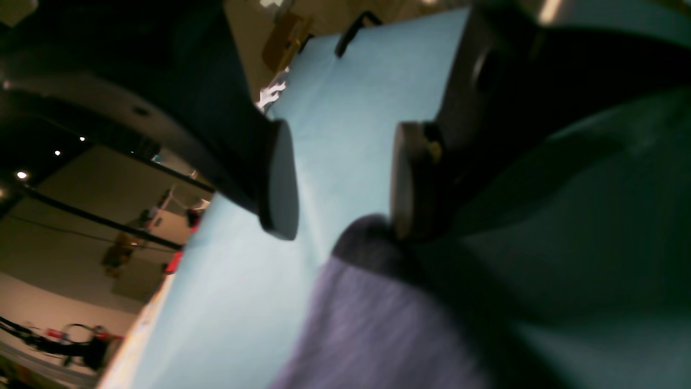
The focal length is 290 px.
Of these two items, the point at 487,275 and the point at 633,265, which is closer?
the point at 633,265

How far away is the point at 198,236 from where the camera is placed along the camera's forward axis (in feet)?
2.264

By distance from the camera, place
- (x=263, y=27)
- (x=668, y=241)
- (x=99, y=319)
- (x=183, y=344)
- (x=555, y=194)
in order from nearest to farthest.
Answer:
(x=668, y=241) → (x=555, y=194) → (x=183, y=344) → (x=263, y=27) → (x=99, y=319)

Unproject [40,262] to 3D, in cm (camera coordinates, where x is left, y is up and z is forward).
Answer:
(307.4, -69.1, 287.5)

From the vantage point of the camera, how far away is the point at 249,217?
380 millimetres

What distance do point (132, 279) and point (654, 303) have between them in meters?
4.248

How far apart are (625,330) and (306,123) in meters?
0.342

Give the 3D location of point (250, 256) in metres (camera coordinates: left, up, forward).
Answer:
(0.096, -0.064, 0.293)

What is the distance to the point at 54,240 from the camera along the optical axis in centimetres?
311.8

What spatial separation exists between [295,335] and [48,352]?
172.5cm

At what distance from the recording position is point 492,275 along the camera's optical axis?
87 mm

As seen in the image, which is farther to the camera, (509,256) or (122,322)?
(122,322)

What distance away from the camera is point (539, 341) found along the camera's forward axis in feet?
0.231

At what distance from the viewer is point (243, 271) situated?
0.289 meters

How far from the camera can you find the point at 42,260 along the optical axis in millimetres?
2909

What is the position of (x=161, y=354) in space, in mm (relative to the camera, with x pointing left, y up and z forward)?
(259, -226, 413)

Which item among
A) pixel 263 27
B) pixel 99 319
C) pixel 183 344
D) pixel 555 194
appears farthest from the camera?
pixel 99 319

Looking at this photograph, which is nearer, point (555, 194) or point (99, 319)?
point (555, 194)

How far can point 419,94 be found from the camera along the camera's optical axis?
0.166 metres

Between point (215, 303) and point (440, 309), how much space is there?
11.55 inches

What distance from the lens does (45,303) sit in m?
2.672

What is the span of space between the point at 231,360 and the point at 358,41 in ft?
1.084
